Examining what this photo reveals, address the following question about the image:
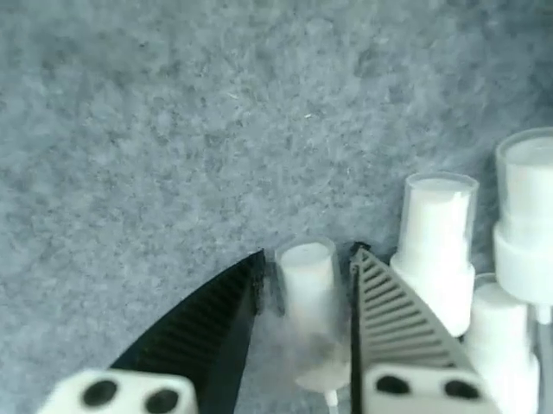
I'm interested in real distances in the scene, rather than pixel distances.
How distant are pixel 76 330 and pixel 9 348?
1.19 inches

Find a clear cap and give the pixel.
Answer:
[307,285]

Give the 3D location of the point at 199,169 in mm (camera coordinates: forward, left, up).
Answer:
(111, 22, 11)

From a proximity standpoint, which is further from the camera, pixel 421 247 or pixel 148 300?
pixel 148 300

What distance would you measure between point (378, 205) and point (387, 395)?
0.053m

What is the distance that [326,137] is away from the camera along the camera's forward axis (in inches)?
4.13

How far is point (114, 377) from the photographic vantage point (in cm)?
7.7

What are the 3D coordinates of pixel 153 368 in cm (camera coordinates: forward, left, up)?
(8.4, 2.6, -3.5)

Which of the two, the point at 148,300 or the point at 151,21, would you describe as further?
the point at 148,300

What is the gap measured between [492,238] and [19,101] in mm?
138

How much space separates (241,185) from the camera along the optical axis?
112 mm

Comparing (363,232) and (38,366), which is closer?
(363,232)

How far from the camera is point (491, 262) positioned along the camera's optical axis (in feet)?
0.379

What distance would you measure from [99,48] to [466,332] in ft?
0.425

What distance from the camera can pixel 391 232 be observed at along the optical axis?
114mm

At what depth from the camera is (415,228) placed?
4.05 inches

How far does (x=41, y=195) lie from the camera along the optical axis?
118mm

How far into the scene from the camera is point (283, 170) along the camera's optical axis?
10.9 centimetres
